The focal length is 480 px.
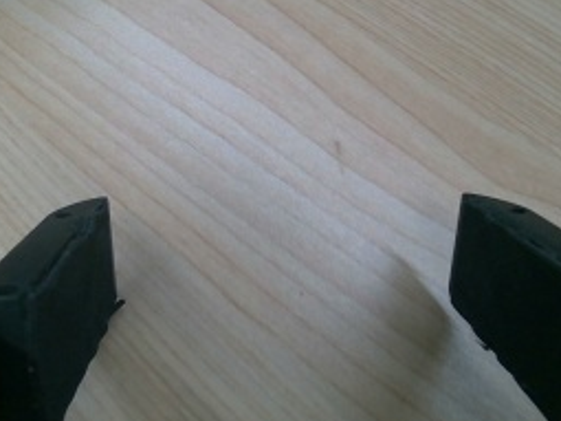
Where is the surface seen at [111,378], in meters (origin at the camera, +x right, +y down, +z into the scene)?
(-0.035, 0.035, 0.098)

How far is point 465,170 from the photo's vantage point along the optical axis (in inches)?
5.09

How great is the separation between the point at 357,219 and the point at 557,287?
5.4 centimetres

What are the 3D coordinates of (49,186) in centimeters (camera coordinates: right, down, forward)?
(-5.6, -0.6, 11.1)

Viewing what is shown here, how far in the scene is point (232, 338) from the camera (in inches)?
4.13

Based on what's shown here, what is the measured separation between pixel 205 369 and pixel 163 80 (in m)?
0.075

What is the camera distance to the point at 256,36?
0.448 feet

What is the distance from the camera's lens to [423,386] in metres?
0.107

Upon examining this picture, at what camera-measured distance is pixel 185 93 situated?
126 mm

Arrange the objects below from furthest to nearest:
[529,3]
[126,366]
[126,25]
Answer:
[529,3] → [126,25] → [126,366]

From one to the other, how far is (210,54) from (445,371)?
0.326 ft

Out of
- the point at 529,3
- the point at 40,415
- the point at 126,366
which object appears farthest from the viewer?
the point at 529,3

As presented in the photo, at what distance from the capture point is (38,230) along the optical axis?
2.92 inches

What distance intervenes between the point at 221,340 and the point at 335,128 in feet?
0.203

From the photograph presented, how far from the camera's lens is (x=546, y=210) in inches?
5.05

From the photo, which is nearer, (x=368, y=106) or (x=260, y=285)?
(x=260, y=285)

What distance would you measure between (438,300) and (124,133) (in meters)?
0.087

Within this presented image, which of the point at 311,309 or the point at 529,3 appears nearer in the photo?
the point at 311,309

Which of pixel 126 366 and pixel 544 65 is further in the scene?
pixel 544 65

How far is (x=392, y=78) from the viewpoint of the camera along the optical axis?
138 mm

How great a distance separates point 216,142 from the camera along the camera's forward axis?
0.122 meters

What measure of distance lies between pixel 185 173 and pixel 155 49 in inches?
1.56

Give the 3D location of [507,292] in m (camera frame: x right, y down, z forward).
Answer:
(0.036, 0.013, 0.081)
